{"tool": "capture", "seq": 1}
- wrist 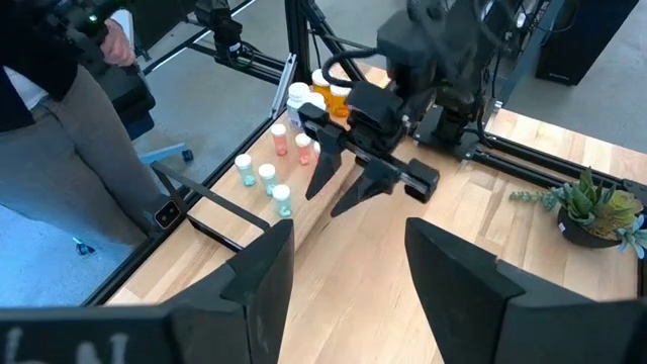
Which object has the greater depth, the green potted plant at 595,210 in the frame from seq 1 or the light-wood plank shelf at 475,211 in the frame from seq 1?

the light-wood plank shelf

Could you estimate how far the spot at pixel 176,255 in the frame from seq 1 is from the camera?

56 centimeters

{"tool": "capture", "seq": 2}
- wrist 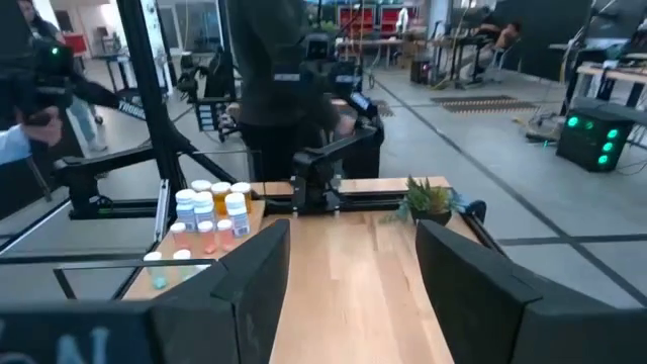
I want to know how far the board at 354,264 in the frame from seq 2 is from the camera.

65 centimeters

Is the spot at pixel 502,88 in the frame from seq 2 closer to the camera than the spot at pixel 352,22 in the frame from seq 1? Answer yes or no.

no

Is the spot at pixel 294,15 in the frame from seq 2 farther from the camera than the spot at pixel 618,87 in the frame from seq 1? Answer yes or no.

no

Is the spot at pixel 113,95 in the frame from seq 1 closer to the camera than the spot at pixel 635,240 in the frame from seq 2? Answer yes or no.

yes

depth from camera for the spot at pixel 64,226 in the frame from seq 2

225 centimeters

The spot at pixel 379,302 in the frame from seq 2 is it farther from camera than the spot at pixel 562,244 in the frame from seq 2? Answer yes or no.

no

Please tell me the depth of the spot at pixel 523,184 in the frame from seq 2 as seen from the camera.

249 centimeters

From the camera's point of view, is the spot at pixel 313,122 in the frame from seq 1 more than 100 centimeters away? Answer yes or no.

no

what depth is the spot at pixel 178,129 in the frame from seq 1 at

196 centimeters

